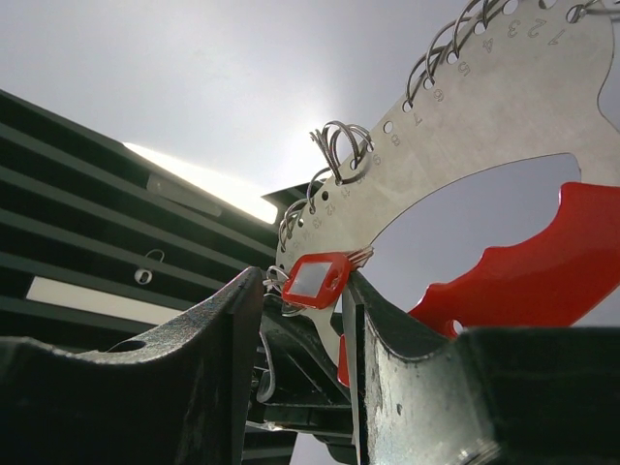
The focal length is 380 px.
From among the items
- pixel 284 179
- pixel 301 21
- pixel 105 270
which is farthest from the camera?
pixel 105 270

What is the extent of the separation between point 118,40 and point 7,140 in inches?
89.30

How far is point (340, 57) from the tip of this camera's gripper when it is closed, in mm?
535

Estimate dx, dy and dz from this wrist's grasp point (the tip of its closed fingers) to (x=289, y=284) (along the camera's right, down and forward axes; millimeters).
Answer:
(-10, 8, 27)

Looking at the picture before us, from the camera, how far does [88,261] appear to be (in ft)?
9.616

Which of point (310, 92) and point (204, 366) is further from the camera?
point (310, 92)

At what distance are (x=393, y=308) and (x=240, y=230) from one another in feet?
13.233

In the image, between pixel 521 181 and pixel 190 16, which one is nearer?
pixel 190 16

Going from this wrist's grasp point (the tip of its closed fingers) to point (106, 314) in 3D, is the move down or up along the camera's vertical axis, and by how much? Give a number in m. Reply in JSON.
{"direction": "down", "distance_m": 0.635}

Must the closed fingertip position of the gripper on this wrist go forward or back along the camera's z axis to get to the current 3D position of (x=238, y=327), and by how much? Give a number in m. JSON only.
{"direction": "back", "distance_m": 0.049}

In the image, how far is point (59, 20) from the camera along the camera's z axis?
0.619 m

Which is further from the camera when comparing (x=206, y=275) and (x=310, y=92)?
(x=206, y=275)

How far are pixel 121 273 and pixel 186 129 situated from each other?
2.729m

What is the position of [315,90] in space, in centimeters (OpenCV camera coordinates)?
(-0.4, -25.5, 69.6)

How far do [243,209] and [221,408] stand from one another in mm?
3912

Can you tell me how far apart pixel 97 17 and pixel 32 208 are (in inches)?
98.30

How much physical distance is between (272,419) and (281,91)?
59.4cm

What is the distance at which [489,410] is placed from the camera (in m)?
0.036

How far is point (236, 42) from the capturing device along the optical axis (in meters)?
0.604

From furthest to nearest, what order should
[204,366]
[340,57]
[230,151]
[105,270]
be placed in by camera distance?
[105,270] → [230,151] → [340,57] → [204,366]

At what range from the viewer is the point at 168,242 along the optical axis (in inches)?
136.99

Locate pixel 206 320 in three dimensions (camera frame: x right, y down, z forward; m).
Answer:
(-0.026, 0.021, 0.089)

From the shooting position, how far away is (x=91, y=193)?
285.9 centimetres

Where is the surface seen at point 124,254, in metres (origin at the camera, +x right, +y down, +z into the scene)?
(-1.612, 0.204, 3.167)

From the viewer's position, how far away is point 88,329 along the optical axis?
9.122 feet

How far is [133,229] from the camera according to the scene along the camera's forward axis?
124.79 inches

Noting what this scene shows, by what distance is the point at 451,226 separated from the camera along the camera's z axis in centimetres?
79.6
